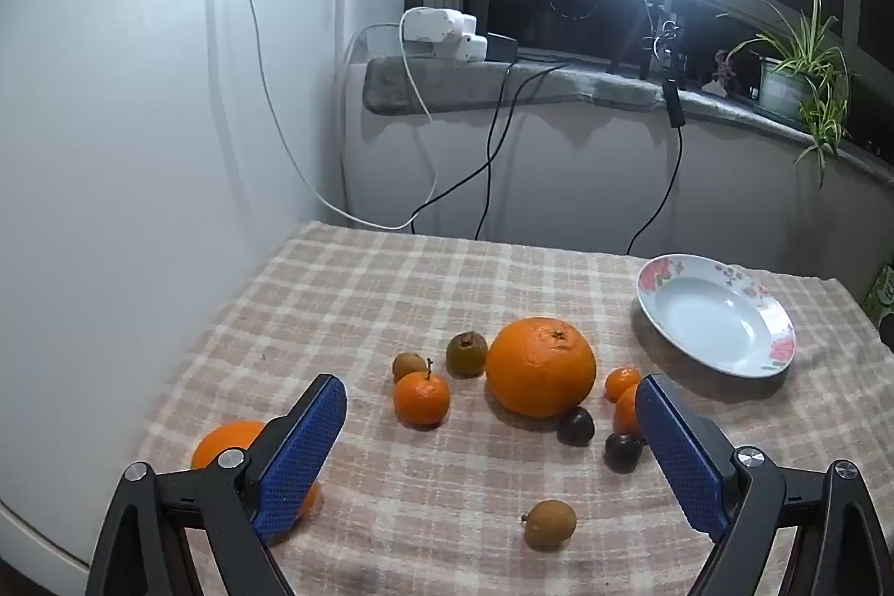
- the large orange near 541,364 / the potted plant near 786,86 distance: 67 centimeters
- grip width for the large orange near 541,364: 7 centimeters
- Euclidean distance the flowered plate near 700,302 to the small brown fruit near 551,522: 29 centimeters
- the flowered plate depth: 37 centimeters
